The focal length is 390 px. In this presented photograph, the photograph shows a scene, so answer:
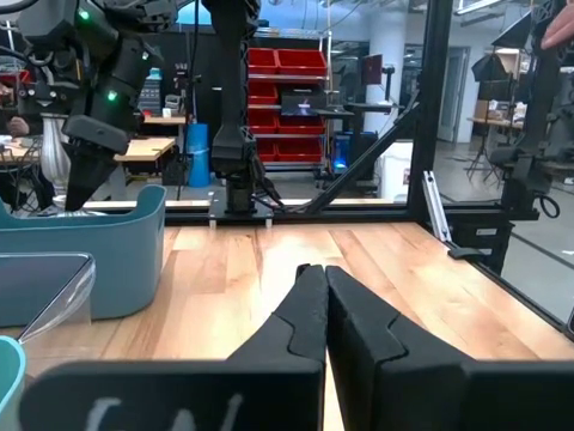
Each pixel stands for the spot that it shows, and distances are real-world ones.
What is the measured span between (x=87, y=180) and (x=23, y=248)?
92 millimetres

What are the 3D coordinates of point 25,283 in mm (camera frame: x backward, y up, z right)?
(-385, -67, -260)

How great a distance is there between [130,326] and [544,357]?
439 mm

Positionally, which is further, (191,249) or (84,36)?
(191,249)

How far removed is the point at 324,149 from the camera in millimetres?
4530

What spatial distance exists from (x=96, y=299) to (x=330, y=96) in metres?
4.336

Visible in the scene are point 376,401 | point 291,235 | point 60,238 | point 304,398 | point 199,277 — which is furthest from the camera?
point 291,235

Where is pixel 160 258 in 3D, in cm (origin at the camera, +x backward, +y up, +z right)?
(-49.6, -5.4, -16.1)

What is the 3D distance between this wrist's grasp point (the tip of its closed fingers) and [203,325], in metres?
0.359

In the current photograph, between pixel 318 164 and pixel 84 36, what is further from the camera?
pixel 318 164

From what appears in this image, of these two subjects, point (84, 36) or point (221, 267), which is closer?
point (84, 36)

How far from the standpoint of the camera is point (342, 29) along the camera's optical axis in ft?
14.637

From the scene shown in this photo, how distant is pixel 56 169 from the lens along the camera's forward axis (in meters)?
0.604

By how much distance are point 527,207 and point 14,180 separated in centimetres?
230.8

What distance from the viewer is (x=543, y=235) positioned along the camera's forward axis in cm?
309.5

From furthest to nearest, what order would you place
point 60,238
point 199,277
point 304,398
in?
1. point 199,277
2. point 60,238
3. point 304,398

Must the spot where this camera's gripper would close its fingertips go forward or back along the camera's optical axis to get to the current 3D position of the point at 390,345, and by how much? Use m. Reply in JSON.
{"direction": "back", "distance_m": 0.046}

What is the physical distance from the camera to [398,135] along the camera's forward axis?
768 millimetres

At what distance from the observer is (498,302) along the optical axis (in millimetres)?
494

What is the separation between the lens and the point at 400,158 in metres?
3.434

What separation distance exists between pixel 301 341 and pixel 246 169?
0.674 m

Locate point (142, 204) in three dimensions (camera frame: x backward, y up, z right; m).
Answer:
(-0.557, 0.016, -0.206)

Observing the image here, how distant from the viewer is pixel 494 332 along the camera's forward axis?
16.88 inches

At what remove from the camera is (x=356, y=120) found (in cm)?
388.2

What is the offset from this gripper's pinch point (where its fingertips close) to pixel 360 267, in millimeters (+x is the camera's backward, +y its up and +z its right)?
(-479, -59, 101)

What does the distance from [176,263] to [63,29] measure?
13.23 inches

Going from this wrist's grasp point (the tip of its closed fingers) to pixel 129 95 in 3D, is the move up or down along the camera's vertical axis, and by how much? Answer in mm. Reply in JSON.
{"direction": "up", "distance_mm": 153}
